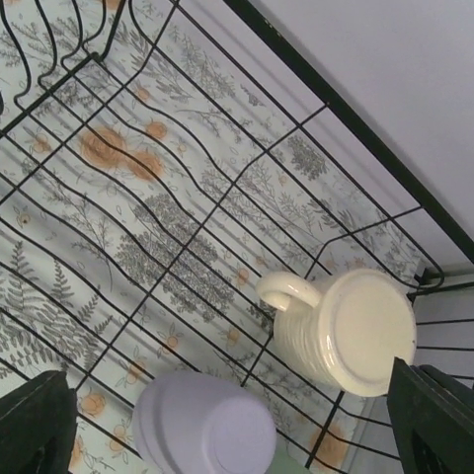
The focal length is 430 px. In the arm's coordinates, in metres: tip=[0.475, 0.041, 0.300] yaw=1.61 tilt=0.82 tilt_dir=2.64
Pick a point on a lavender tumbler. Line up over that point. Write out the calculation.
Lavender tumbler: pixel (205, 434)
Where the gripper would land: (75, 357)
Offset right in the picture ≈ 0.058 m
Offset up in the picture ≈ -0.041 m
Picture right, in the arm's axes = (cos(yaw), sin(yaw)) = (cos(1.61), sin(1.61)) = (-0.039, 0.999)
Picture up, in the arm's axes = (-sin(yaw), cos(yaw)) = (-0.999, -0.039)
Move = offset right × picture right + offset up × picture up = 0.058 × (-0.039, 0.999) + (-0.041) × (-0.999, -0.039) = (0.039, 0.060) m
New position = tip + move = (0.475, 0.041) + (0.039, 0.060) = (0.514, 0.101) m
Distance to move = √(0.039² + 0.060²) = 0.072 m
Already lined up (within 0.02 m)? 0.072 ≥ 0.02, so no
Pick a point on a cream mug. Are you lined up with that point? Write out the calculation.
Cream mug: pixel (346, 328)
Where the gripper would land: (75, 357)
Offset right in the picture ≈ 0.184 m
Offset up in the picture ≈ 0.022 m
Picture right, in the arm's axes = (cos(yaw), sin(yaw)) = (cos(1.61), sin(1.61)) = (-0.039, 0.999)
Picture up, in the arm's axes = (-sin(yaw), cos(yaw)) = (-0.999, -0.039)
Move = offset right × picture right + offset up × picture up = 0.184 × (-0.039, 0.999) + 0.022 × (-0.999, -0.039) = (-0.029, 0.183) m
New position = tip + move = (0.475, 0.041) + (-0.029, 0.183) = (0.446, 0.224) m
Distance to move = √((-0.029)² + 0.183²) = 0.185 m
Lined up (within 0.02 m)? 0.185 ≥ 0.02, so no
